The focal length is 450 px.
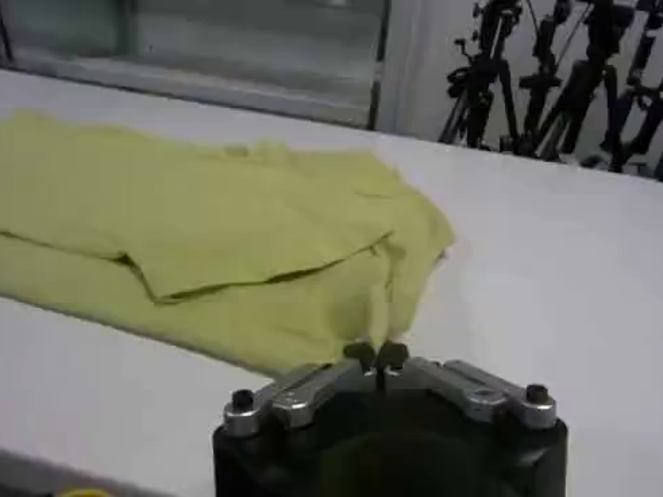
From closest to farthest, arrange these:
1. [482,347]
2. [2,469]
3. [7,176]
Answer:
[2,469] → [482,347] → [7,176]

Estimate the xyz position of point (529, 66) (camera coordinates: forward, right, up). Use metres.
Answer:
(1.426, 0.651, 0.595)

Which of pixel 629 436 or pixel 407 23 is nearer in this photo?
pixel 629 436

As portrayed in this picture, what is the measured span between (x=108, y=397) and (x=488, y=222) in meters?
0.357

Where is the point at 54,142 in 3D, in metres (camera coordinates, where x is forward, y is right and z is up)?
(0.494, -0.292, 0.112)

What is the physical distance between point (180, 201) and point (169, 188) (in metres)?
0.029

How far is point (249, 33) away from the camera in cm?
146.6

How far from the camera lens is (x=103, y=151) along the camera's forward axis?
1.587 feet

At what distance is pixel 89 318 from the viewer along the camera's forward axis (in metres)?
0.266

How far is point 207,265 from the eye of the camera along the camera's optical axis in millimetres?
314

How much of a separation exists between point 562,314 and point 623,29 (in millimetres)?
1056

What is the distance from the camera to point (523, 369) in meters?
0.251

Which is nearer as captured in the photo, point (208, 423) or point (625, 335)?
point (208, 423)

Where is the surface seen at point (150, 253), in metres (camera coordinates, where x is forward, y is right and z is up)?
(0.322, -0.126, -0.004)

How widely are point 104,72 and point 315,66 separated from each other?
1.985ft

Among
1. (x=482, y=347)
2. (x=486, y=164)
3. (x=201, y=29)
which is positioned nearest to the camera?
(x=482, y=347)

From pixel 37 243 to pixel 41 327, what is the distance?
103 mm

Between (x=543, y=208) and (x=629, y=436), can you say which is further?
(x=543, y=208)

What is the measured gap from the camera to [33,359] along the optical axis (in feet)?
0.764

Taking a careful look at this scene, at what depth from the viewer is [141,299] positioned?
282mm

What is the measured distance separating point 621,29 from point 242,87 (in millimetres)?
956

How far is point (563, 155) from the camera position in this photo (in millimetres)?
1200

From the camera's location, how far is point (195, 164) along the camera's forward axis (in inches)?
18.62
